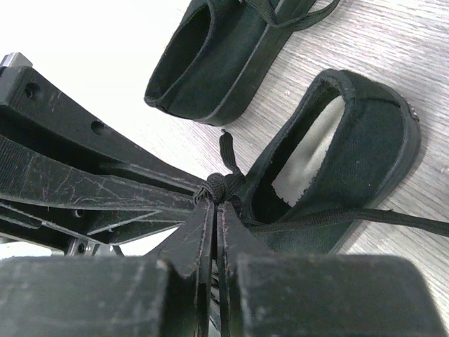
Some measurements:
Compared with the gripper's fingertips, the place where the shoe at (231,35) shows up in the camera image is higher.
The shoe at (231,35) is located 13.9 cm from the end effector's fingertips.
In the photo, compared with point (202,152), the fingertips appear lower.
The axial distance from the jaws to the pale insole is 4.0 cm.
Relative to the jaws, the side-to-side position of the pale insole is 4.9 cm to the right.
